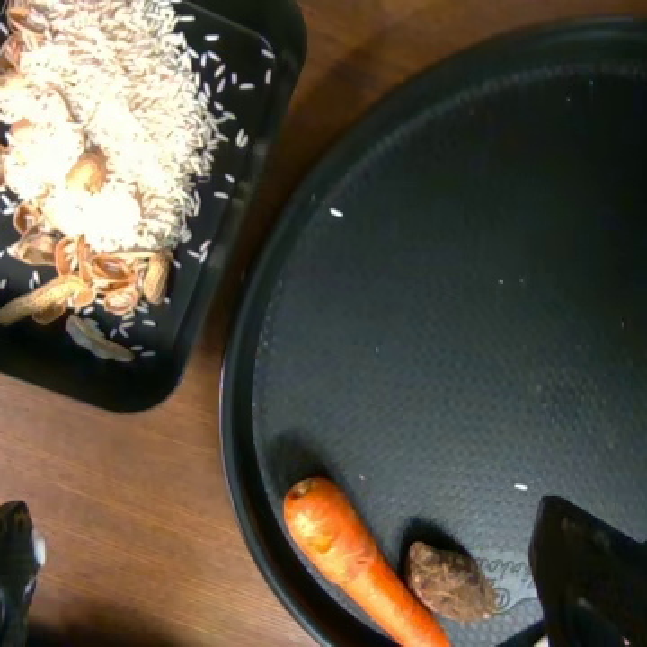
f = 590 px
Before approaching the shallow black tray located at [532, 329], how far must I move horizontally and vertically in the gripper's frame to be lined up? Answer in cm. 12 cm right, then 6 cm down
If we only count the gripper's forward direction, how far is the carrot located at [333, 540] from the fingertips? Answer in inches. 5 in
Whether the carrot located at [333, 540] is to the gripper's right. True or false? true
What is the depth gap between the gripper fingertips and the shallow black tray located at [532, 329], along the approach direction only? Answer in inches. 8 in
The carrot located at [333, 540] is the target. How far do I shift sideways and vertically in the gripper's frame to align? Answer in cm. 2 cm right, then 14 cm down
